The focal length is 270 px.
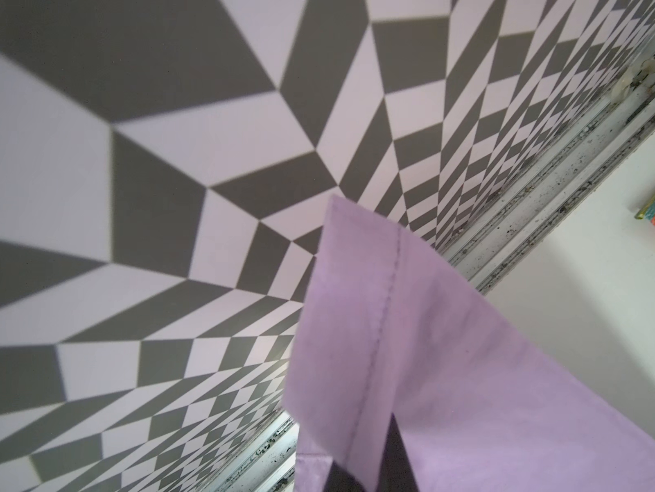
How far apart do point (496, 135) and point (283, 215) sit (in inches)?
5.78

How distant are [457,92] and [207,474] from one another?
38.2 centimetres

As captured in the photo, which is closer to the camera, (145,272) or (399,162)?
(145,272)

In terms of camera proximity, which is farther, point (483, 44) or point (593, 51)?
point (593, 51)

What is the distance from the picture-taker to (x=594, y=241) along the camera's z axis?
0.717 ft

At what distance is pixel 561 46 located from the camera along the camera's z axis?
131 millimetres

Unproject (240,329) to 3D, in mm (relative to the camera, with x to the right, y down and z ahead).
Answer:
(-37, 35, 124)

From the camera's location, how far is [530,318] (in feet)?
0.728

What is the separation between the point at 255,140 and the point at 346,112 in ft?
0.088

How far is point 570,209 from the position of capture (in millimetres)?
248

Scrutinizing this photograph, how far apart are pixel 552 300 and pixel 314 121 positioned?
25.7 cm

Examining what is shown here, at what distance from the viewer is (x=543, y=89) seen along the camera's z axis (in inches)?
6.29

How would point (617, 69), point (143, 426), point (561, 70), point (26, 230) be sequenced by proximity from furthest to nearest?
point (617, 69)
point (561, 70)
point (143, 426)
point (26, 230)

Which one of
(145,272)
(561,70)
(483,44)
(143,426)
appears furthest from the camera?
(561,70)

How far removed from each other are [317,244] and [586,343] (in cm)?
24.7

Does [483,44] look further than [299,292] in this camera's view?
No

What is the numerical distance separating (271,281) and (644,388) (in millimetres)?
293

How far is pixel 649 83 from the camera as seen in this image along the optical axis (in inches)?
10.11

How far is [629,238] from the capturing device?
0.211 m

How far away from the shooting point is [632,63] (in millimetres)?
256

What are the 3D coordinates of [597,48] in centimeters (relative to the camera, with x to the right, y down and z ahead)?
(17.1, -11.7, 16.5)

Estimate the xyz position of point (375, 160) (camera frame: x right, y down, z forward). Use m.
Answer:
(0.018, -0.028, 0.099)

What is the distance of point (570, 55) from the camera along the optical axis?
0.481 ft
